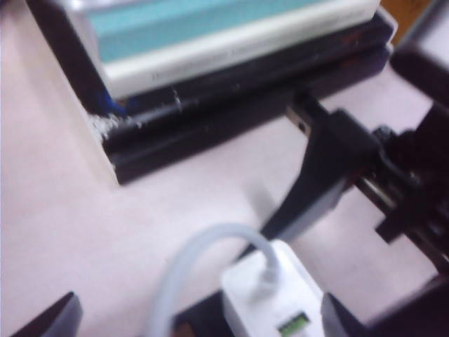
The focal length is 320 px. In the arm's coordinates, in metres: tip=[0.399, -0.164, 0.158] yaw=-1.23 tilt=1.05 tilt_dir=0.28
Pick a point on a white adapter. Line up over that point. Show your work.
White adapter: pixel (261, 308)
Going straight down, the gripper lands at: (190, 325)
Gap right in the image ≈ 0.025 m
Gap up in the image ≈ 0.002 m
Image right, in the arm's axes = (cos(yaw), sin(yaw)) = (cos(-1.23), sin(-1.23)) = (0.334, -0.942)
Image up, in the arm's axes = (-sin(yaw), cos(yaw)) = (0.942, 0.334)
Move = gap right * image right + gap up * image up = 0.025 * (0.334, -0.942) + 0.002 * (0.942, 0.334) = (0.010, -0.023) m
Target = tip + move = (0.399, -0.164) + (0.010, -0.023) = (0.409, -0.187) m
Length of the move = sqrt(0.010^2 + (-0.023)^2) = 0.025 m
Lined up before moving (within 0.02 m)? 0.025 >= 0.02, so no
